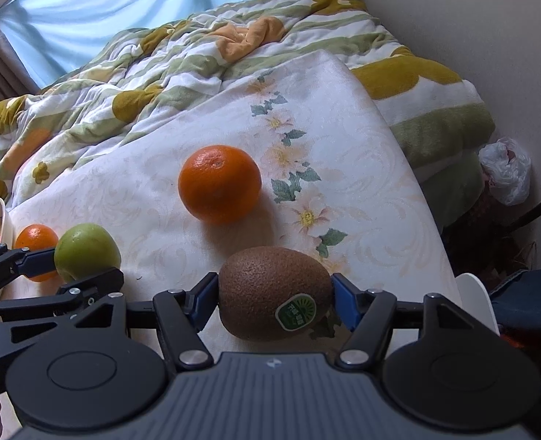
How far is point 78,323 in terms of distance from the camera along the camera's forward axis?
65 millimetres

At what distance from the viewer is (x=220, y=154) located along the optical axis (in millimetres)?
172

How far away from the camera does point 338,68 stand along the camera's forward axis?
0.761 ft

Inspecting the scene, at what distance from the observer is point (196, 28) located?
72.7 centimetres

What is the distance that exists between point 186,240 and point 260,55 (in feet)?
2.000

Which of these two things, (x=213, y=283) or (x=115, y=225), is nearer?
(x=213, y=283)

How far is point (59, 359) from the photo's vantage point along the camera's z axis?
44mm

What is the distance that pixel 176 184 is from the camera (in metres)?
0.222

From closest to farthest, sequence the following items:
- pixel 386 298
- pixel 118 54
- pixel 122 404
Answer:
pixel 122 404 → pixel 386 298 → pixel 118 54

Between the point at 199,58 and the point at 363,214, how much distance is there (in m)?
0.590

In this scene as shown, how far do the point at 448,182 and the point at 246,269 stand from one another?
432mm

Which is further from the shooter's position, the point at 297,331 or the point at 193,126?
the point at 193,126

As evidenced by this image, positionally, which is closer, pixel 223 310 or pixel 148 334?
pixel 223 310

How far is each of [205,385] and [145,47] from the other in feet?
3.526

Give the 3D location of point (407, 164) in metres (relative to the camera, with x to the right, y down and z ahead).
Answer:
(0.097, -0.039, 0.175)

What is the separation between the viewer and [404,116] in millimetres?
345

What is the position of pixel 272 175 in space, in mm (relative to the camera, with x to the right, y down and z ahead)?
(2, -33, 206)

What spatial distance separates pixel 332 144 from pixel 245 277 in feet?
0.440

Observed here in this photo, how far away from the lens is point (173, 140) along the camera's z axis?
25.0 cm

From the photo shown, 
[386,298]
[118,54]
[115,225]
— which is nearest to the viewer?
[386,298]

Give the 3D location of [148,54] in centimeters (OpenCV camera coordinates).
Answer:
(-44.4, -59.5, 78.1)

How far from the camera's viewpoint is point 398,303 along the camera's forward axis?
0.090m

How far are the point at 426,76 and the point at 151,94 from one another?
0.577 m
